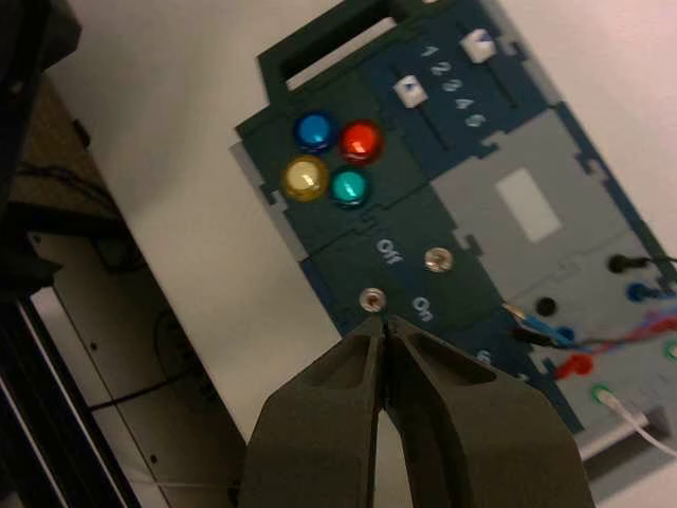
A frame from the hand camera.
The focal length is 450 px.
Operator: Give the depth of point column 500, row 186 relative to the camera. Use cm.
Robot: 30.6
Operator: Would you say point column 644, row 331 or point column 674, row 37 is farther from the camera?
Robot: point column 674, row 37
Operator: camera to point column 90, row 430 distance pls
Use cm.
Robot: 41.6
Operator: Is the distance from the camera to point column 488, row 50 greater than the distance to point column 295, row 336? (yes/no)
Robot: no
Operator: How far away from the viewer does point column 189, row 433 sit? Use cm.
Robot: 57.3
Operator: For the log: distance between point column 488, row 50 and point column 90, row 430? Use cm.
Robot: 45.8
